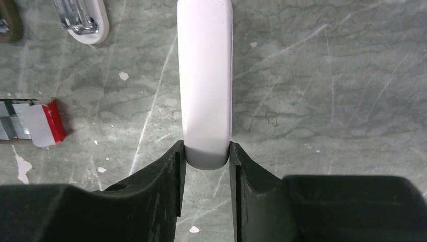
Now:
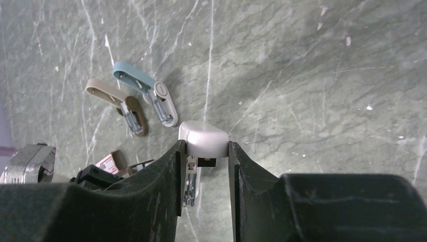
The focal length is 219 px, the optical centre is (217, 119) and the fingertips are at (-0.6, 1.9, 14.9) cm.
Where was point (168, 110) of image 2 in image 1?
[90, 7]
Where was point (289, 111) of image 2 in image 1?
[329, 86]
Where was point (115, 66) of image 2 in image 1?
out of view
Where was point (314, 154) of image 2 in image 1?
[332, 153]
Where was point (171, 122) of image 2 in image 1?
[94, 35]
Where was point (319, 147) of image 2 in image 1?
[342, 146]
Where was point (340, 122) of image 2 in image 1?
[388, 122]
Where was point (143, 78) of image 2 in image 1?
out of view
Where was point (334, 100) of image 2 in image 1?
[399, 90]
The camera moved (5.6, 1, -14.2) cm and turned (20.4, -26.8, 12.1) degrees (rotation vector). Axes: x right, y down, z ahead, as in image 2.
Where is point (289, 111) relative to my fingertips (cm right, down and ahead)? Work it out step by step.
Same point in image 1: (329, 86)
Lens distortion: small
With the camera's turn undone = (329, 86) rotated by (-20.4, 26.8, -12.1) degrees = (506, 121)
Shift in x = 506 - 289 = 217 px
Pixels from centre = 506 - 217 = 289 px
Depth = (focal length · move right - pixels from centre · move ahead) / shift = (219 · 5.6 - 289 · (-14.2)) / 217 = (1226.4 - (-4103.8)) / 217 = 5330.2 / 217 = 24.6 cm
Right of the camera = (x - centre x) · depth / focal length = (289 - 217) · 24.6 / 219 = 8.1 cm
Down from the camera = (y - centre y) · depth / focal length = (111 - 119) · 24.6 / 219 = -0.9 cm
From the fingertips = (right, down, depth) - fingertips = (8.1, -0.9, 24.6) - (-0.6, 1.9, 14.9) = (8.7, -2.8, 9.7) cm
Between the fingers? no
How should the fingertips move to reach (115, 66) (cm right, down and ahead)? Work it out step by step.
Same point in image 1: out of view, so can't triangulate
Depth ≈ 27.5 cm
Right of the camera = (x - centre x) · depth / focal length = (115 - 217) · 27.5 / 219 = -12.8 cm
Down from the camera = (y - centre y) · depth / focal length = (66 - 119) · 27.5 / 219 = -6.7 cm
From the fingertips = (right, down, depth) - fingertips = (-12.8, -6.7, 27.5) - (-0.6, 1.9, 14.9) = (-12.2, -8.6, 12.6) cm
Between the fingers? no
